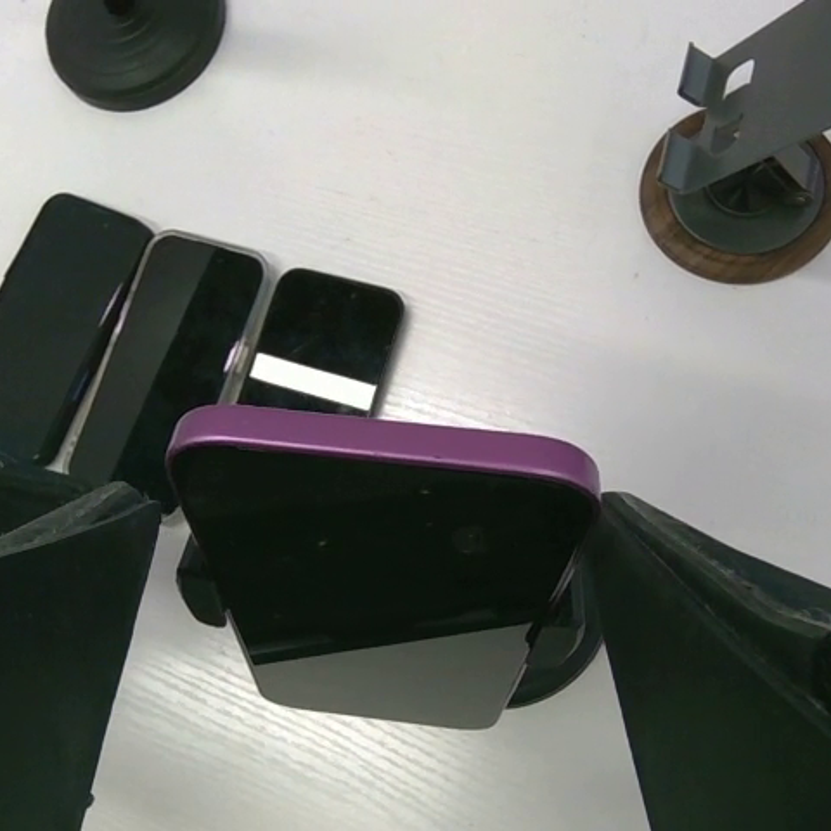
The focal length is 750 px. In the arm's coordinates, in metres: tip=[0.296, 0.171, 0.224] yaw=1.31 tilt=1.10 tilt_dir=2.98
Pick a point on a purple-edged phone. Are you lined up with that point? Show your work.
Purple-edged phone: pixel (392, 532)
Going straight down, the gripper lands at: (366, 503)
Error right in the picture ~ 0.008 m
Error up in the picture ~ -0.006 m
Picture right, in the arm's axes = (cos(yaw), sin(yaw)) = (cos(1.31), sin(1.31)) = (0.258, 0.966)
Picture up, in the arm's axes = (-sin(yaw), cos(yaw)) = (-0.966, 0.258)
Move = error right * picture right + error up * picture up = 0.008 * (0.258, 0.966) + (-0.006) * (-0.966, 0.258) = (0.008, 0.006) m
New position = tip + move = (0.296, 0.171) + (0.008, 0.006) = (0.304, 0.177) m
Length of the move = sqrt(0.008**2 + 0.006**2) = 0.010 m
Lined up (within 0.02 m)? 0.010 < 0.02, so yes
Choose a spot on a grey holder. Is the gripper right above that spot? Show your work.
Grey holder: pixel (830, 56)
Going straight down, the gripper lands at: (366, 503)
Error right in the picture ~ 0.144 m
Error up in the picture ~ 0.167 m
Picture right, in the arm's axes = (cos(yaw), sin(yaw)) = (cos(1.31), sin(1.31)) = (0.258, 0.966)
Picture up, in the arm's axes = (-sin(yaw), cos(yaw)) = (-0.966, 0.258)
Move = error right * picture right + error up * picture up = 0.144 * (0.258, 0.966) + 0.167 * (-0.966, 0.258) = (-0.124, 0.182) m
New position = tip + move = (0.296, 0.171) + (-0.124, 0.182) = (0.172, 0.353) m
Length of the move = sqrt((-0.124)**2 + 0.182**2) = 0.220 m
Lined up (within 0.02 m)? 0.220 >= 0.02, so no
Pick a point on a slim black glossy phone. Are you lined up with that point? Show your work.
Slim black glossy phone: pixel (331, 328)
Going straight down, the gripper lands at: (366, 503)
Error right in the picture ~ -0.065 m
Error up in the picture ~ 0.110 m
Picture right, in the arm's axes = (cos(yaw), sin(yaw)) = (cos(1.31), sin(1.31)) = (0.258, 0.966)
Picture up, in the arm's axes = (-sin(yaw), cos(yaw)) = (-0.966, 0.258)
Move = error right * picture right + error up * picture up = -0.065 * (0.258, 0.966) + 0.110 * (-0.966, 0.258) = (-0.123, -0.034) m
New position = tip + move = (0.296, 0.171) + (-0.123, -0.034) = (0.173, 0.137) m
Length of the move = sqrt((-0.123)**2 + (-0.034)**2) = 0.128 m
Lined up (within 0.02 m)? 0.128 >= 0.02, so no
